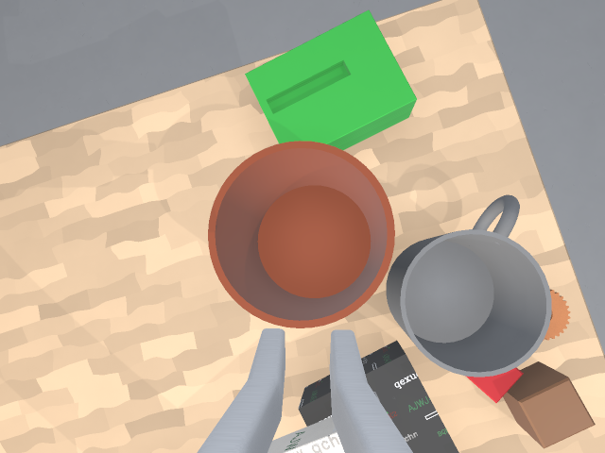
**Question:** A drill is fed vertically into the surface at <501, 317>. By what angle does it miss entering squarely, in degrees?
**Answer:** ~90 deg

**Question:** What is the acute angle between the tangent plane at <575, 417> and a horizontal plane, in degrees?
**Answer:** ~0 deg

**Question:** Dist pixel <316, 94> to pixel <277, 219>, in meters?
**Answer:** ~0.111 meters

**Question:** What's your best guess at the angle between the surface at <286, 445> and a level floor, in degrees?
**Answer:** ~90 deg

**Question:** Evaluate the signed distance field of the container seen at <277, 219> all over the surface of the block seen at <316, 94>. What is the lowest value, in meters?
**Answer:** ~0.006 meters

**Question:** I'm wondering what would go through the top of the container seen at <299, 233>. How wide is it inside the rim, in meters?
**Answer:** ~0.106 meters

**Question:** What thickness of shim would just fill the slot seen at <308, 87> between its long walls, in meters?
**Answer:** ~0.014 meters

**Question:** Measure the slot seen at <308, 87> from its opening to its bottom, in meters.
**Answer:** ~0.009 meters

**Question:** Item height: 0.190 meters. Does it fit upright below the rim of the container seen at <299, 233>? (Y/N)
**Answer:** N

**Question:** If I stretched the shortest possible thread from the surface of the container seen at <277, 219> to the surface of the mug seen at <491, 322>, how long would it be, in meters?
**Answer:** ~0.013 meters

